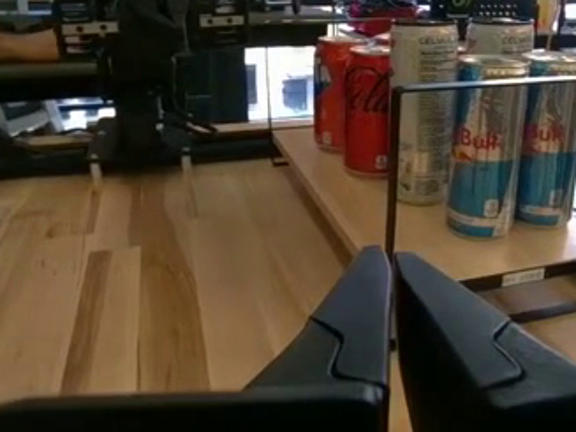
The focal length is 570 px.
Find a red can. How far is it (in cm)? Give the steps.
Pixel: (367, 69)
Edge pixels: (366, 175), (368, 46)
Size in the image = √((368 - 366)² + (175 - 46)²) = 129 px
Real size ≈ 12.8 cm
Depth = focal length · real size / size in the image = 570 · 12.8 / 129 = 56.6 cm
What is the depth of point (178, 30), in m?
0.505
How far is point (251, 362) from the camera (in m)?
0.377
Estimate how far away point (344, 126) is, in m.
0.592
